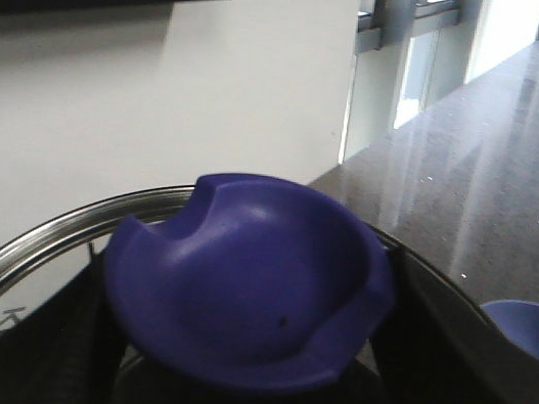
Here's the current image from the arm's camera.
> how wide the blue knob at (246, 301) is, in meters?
about 0.060 meters
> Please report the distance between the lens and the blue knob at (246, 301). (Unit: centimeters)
about 11.4 centimeters
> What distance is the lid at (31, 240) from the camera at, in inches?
about 7.2 inches
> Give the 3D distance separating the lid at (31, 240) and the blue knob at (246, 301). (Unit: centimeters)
about 10.5 centimeters
